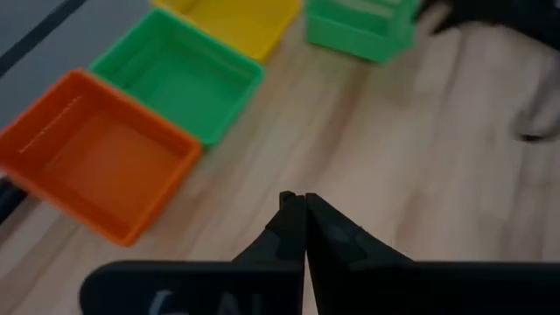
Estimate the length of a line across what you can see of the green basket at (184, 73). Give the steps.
True size ≈ 15.1 cm
Opposite edges: (126, 35), (241, 112)
Size in the image = sqrt((241 - 126)^2 + (112 - 35)^2) = 138 px
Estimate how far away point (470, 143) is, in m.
0.403
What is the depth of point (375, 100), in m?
0.401
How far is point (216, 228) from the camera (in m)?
0.311
